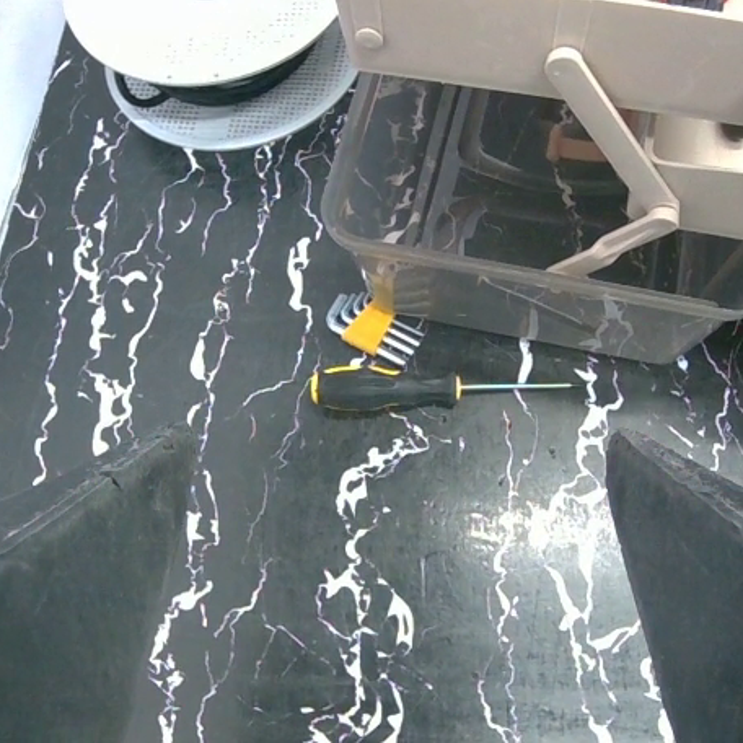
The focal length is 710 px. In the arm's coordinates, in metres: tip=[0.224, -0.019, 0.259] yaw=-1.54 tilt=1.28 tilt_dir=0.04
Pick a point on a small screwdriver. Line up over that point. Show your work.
Small screwdriver: at (351, 388)
Spot straight below the gripper: (425, 571)
Error right in the image ≈ -0.040 m
Error up in the image ≈ 0.097 m
Image right, in the arm's axes = (cos(yaw), sin(yaw)) = (cos(-1.54), sin(-1.54)) = (0.031, -1.000)
Image up, in the arm's axes = (-sin(yaw), cos(yaw)) = (1.000, 0.031)
Move = error right × image right + error up × image up = -0.040 × (0.031, -1.000) + 0.097 × (1.000, 0.031) = (0.096, 0.043) m
New position = tip + move = (0.224, -0.019) + (0.096, 0.043) = (0.320, 0.024) m
Distance to move = √(0.096² + 0.043²) = 0.105 m
Lined up before moving (within 0.02 m)? 0.105 ≥ 0.02, so no
